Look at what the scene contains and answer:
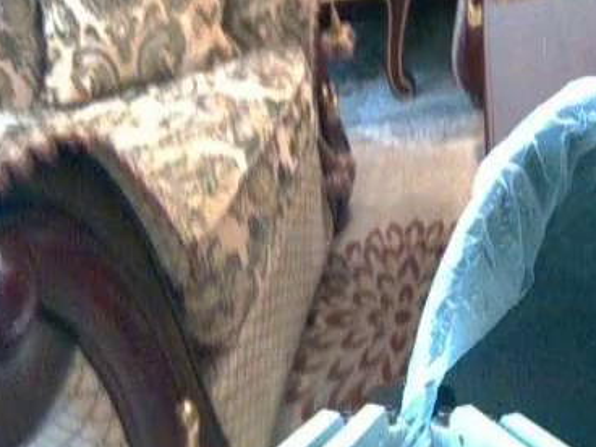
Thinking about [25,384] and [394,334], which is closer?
[25,384]

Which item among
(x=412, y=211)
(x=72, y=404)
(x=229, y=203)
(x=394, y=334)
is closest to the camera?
(x=72, y=404)

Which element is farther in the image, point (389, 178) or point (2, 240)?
point (389, 178)

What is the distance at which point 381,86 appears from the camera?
6.336 ft

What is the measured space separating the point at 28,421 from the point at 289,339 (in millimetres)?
535

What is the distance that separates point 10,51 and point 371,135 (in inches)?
39.56

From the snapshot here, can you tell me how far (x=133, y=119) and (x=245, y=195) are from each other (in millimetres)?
308

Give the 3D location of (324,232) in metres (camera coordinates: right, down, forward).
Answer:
(0.070, 0.016, 1.280)

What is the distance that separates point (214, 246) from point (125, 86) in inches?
19.93

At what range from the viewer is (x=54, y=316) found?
56.6 centimetres

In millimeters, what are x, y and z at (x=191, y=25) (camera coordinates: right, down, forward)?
(-206, -300, 1105)

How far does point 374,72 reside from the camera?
1927 millimetres

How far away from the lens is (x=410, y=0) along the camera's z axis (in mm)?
1691

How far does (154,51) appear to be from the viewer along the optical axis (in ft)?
3.70

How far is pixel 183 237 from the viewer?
767 millimetres

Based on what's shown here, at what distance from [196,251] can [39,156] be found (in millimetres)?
261

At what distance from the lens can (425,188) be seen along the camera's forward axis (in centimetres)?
145.9

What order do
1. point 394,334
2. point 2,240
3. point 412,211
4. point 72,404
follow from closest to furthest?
point 2,240, point 72,404, point 394,334, point 412,211

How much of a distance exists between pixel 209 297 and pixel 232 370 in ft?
0.41

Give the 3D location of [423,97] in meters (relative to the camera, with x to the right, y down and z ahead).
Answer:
(0.448, -0.335, 1.818)

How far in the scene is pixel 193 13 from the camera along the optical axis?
1109mm

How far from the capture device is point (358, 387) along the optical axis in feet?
3.46

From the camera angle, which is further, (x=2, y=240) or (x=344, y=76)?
(x=344, y=76)
